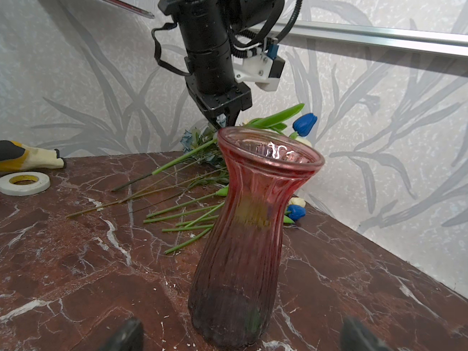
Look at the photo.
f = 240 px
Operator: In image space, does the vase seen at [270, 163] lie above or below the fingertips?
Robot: Above.
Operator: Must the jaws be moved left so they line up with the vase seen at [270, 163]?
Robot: Nope.
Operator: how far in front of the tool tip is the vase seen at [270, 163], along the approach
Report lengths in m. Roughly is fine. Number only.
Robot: 0.11
